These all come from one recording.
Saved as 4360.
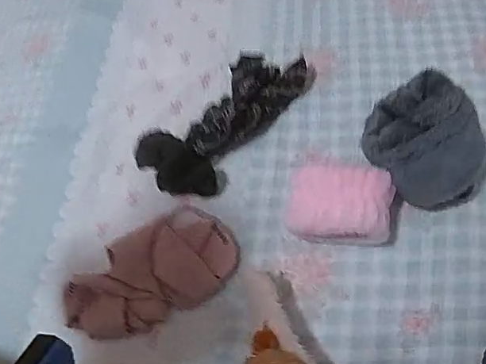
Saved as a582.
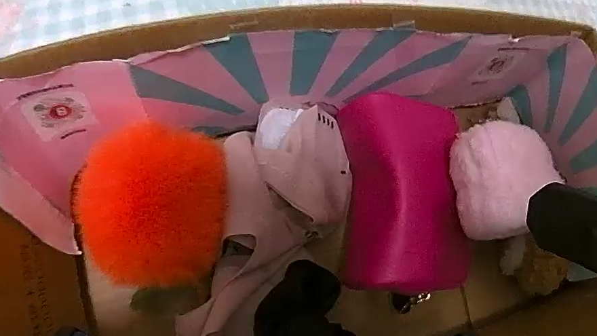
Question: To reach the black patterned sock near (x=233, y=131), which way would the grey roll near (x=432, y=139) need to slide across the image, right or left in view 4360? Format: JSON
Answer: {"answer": "left"}

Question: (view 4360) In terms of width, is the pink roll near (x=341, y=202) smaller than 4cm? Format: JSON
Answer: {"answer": false}

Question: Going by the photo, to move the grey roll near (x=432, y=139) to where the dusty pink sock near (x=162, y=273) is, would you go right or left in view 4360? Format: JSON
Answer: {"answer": "left"}

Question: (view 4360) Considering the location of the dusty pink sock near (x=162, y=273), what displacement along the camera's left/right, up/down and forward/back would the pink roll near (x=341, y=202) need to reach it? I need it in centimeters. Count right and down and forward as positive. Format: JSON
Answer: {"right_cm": -12.5, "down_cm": 5.1, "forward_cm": 2.1}

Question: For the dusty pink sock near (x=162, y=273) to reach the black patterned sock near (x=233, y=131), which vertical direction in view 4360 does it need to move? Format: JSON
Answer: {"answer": "up"}

